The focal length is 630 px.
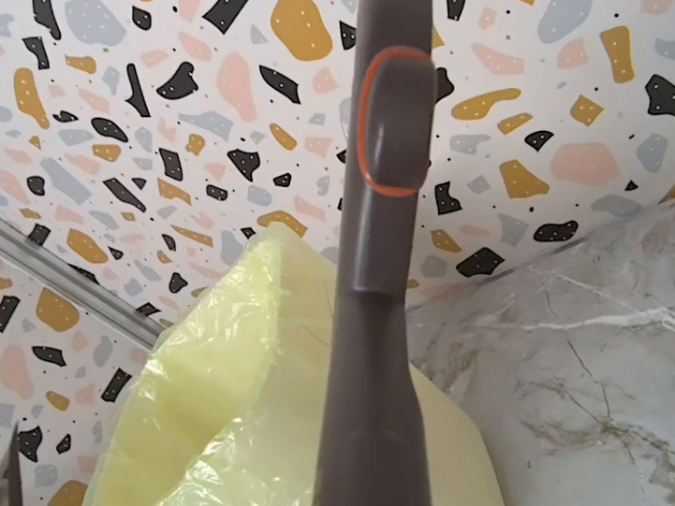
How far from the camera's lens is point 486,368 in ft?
2.071

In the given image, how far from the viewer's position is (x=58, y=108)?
2.440ft

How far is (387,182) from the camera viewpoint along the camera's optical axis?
0.132 metres

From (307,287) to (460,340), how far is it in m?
0.305

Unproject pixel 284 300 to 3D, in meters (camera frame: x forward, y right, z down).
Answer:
(0.410, -0.034, 0.030)

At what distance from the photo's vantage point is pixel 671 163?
1.887 ft

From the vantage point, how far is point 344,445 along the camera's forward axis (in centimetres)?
10.3

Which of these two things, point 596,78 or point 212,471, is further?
point 596,78

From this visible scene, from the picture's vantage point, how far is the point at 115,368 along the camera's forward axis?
0.989 m

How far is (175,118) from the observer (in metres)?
0.708

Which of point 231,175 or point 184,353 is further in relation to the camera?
point 231,175

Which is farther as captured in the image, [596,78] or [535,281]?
[535,281]

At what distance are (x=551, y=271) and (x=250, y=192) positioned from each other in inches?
13.96

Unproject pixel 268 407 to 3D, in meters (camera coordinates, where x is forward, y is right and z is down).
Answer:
(0.354, -0.038, 0.082)

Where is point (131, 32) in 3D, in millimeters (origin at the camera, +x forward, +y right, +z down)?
(643, -203, -204)

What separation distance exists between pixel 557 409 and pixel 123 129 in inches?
21.49

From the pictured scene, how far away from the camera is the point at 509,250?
70.9 cm

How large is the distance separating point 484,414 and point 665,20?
1.160 ft

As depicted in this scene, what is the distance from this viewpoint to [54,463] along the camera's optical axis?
892 millimetres

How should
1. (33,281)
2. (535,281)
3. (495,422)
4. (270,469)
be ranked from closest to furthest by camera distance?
(270,469), (495,422), (535,281), (33,281)

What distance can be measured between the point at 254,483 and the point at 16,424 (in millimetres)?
666

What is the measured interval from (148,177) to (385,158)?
2.308ft

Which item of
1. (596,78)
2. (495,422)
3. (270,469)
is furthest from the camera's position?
(495,422)
